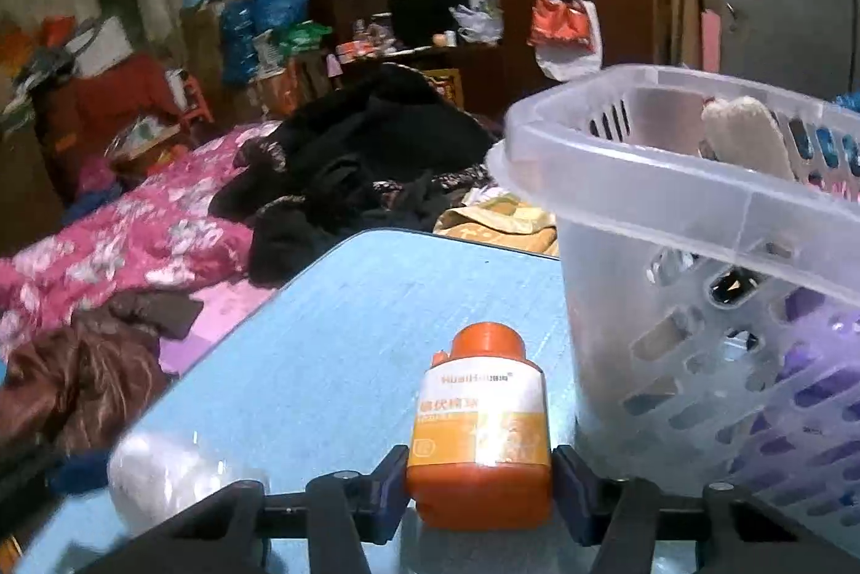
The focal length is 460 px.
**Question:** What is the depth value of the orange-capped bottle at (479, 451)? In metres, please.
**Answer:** about 0.124 m

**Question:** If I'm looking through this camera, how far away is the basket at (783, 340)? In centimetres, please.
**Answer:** about 10.8 cm

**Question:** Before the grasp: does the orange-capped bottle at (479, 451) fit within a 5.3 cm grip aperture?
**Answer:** yes

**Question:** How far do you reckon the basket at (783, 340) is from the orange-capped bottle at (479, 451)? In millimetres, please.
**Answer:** about 91 mm

